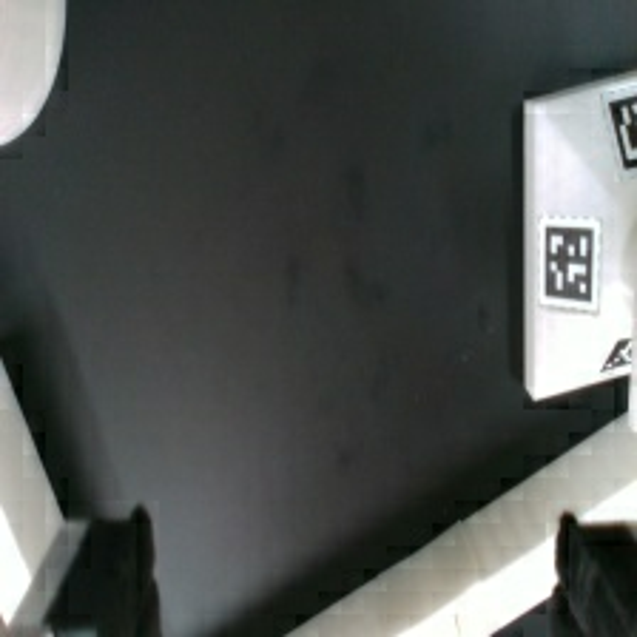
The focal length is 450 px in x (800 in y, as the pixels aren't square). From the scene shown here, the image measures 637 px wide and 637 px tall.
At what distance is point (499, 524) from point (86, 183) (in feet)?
0.755

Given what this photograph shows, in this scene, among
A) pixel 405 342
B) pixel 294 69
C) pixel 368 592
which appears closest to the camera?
pixel 294 69

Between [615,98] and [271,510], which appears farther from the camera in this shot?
[271,510]

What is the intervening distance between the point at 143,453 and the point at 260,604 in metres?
0.082

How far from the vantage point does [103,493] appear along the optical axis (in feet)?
0.792

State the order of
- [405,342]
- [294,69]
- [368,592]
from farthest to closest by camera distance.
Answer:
[368,592], [405,342], [294,69]

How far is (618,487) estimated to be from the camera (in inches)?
8.86

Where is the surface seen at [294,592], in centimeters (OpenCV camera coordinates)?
(-1.7, 9.1, 26.0)

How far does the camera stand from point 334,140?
0.700 ft

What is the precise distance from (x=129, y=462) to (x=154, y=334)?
4.4 cm

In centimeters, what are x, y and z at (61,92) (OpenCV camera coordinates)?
(-11.8, -5.6, 20.3)

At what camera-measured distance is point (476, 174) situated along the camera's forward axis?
0.723ft

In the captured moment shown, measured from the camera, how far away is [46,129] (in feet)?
0.673

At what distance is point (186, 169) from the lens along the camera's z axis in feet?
0.695

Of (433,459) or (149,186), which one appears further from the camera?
(433,459)

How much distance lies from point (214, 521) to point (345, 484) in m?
0.073

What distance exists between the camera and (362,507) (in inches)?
9.92

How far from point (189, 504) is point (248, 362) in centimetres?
5.8

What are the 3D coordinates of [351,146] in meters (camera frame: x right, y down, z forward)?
(0.013, -0.045, 0.214)

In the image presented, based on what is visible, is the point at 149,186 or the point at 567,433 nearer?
the point at 149,186

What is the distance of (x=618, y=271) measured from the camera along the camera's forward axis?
212 millimetres

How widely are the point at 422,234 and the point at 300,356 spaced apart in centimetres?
7.1

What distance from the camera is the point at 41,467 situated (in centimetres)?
23.6
